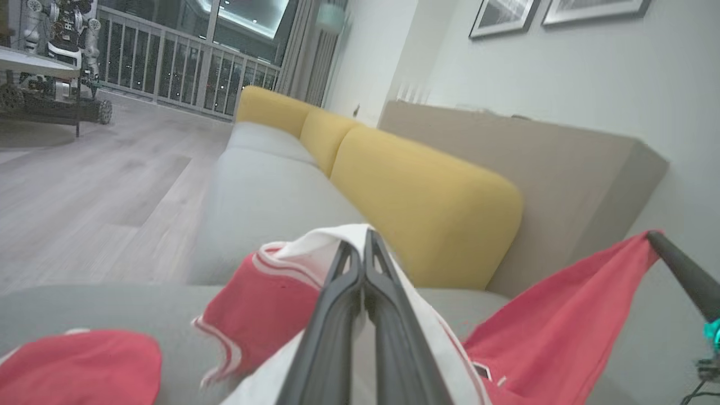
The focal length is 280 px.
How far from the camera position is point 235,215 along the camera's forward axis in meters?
0.739

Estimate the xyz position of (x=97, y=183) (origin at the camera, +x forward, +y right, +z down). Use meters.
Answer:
(1.329, -1.322, -0.156)

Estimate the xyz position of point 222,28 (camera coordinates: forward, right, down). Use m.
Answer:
(3.216, -1.653, -2.233)

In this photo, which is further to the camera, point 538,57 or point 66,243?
point 538,57

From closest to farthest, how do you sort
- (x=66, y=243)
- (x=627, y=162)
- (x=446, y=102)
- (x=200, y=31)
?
1. (x=627, y=162)
2. (x=66, y=243)
3. (x=446, y=102)
4. (x=200, y=31)

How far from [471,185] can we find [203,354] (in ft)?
2.382

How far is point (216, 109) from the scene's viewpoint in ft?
11.539

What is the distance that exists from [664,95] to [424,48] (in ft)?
4.672

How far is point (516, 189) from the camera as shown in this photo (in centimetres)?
84.4

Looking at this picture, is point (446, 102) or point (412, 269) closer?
point (412, 269)

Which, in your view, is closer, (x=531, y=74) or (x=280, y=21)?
(x=531, y=74)

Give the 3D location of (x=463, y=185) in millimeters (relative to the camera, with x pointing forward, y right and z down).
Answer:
(789, 296, -83)

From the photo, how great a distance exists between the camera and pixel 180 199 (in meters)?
1.471

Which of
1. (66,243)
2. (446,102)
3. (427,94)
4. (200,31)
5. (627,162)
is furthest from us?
(200,31)

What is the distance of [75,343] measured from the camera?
240 mm

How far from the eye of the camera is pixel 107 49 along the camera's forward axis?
9.558ft

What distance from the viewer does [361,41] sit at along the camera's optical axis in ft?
8.591

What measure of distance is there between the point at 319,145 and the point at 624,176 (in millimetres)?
1732

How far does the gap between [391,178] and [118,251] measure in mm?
1038

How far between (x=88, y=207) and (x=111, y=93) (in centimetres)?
291.8

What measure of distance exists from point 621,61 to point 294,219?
1.272 metres

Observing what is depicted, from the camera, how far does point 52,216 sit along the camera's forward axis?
0.998 metres

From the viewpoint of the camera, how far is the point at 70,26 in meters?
1.817
